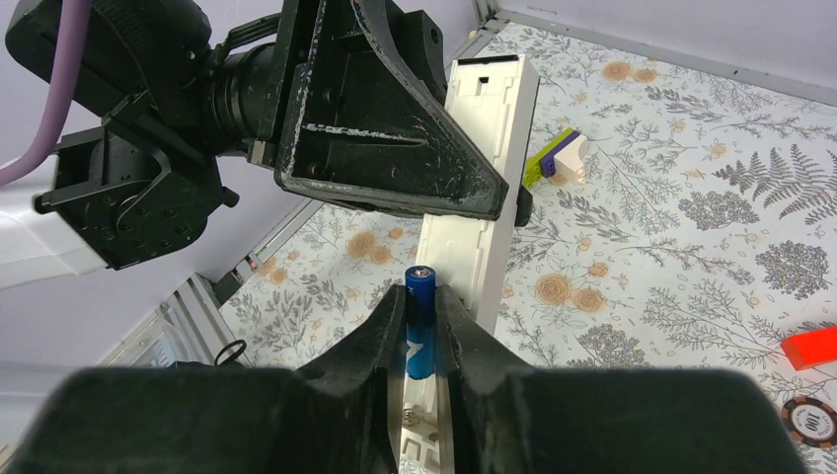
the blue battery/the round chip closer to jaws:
The blue battery.
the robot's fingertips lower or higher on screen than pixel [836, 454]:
Higher.
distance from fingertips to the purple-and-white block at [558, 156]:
446 mm.
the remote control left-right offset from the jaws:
Right 25 mm.
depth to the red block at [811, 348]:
361 mm.
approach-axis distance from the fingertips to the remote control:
38 mm.
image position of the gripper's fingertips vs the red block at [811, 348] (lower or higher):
Higher.
